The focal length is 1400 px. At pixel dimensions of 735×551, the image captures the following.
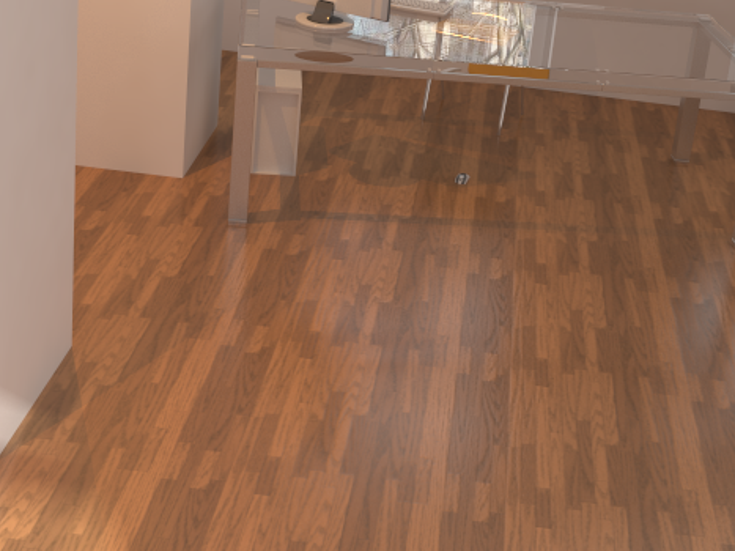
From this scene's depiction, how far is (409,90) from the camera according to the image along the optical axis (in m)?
7.49

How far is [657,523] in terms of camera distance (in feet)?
13.3

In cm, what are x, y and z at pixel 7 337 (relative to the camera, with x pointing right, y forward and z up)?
(-100, 404, -17)

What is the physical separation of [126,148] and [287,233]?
2.94ft

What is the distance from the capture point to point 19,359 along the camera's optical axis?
13.7 ft

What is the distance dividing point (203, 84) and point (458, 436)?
2.52 meters

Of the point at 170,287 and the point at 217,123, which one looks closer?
the point at 170,287

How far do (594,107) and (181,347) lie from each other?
11.5 feet

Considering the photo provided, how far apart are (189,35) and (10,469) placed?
2343 millimetres

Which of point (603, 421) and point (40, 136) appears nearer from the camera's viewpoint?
point (40, 136)

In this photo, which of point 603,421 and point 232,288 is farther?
point 232,288

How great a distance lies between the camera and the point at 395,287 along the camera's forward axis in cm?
531

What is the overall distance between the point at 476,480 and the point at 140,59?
8.57 ft

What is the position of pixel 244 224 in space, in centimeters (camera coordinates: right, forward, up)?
(-49, 572, 21)

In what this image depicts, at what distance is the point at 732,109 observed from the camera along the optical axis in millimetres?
7650

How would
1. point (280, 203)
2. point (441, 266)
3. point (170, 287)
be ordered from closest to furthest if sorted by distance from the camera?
point (170, 287)
point (441, 266)
point (280, 203)

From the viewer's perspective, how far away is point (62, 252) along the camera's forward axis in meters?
4.46

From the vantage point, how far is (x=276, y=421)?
4.40 metres

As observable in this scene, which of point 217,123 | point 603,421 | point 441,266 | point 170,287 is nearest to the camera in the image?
point 603,421

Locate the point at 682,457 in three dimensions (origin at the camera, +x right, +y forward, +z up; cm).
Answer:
(99, 438, -57)

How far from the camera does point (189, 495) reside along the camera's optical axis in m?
4.03

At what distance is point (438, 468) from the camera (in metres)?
4.23

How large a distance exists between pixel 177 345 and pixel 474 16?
2.22 meters
